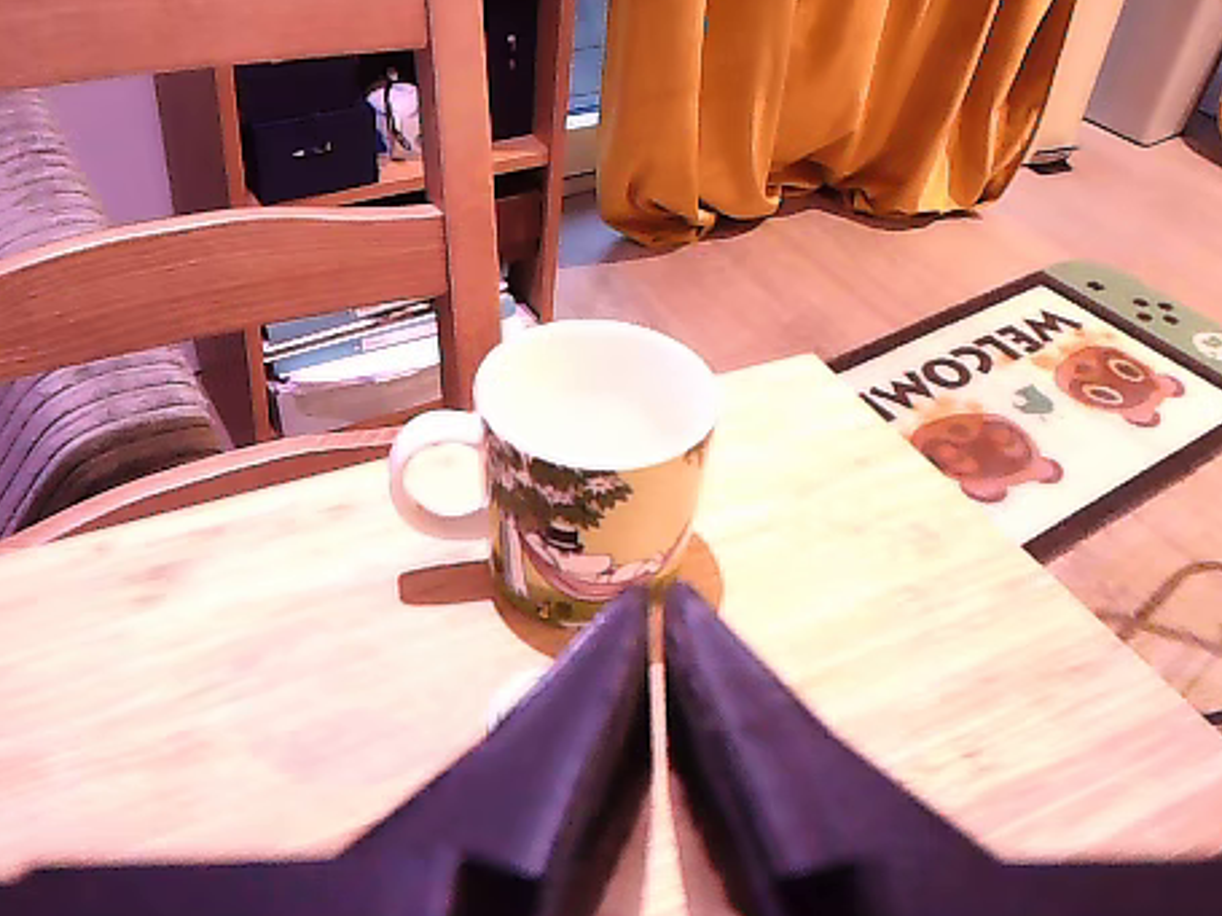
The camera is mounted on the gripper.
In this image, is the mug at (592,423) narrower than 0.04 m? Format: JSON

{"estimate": false}

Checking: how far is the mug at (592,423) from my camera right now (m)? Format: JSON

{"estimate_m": 0.447}

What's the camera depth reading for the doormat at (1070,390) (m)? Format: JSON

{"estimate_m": 1.830}

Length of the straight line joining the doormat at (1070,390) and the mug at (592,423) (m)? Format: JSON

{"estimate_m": 1.552}

